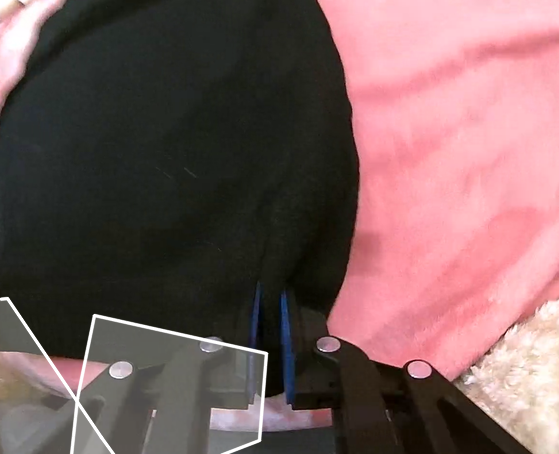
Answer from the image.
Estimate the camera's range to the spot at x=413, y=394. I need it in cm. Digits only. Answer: 5.7
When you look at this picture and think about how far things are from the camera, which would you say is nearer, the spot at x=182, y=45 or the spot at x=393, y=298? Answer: spot at x=393, y=298
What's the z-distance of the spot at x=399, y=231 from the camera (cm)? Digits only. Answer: 15.1
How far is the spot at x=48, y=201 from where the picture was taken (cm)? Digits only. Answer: 17.2
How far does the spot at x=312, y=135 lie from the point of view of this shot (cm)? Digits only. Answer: 15.3
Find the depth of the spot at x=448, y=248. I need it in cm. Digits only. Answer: 14.8
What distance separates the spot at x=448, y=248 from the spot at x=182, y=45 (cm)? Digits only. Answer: 22.3
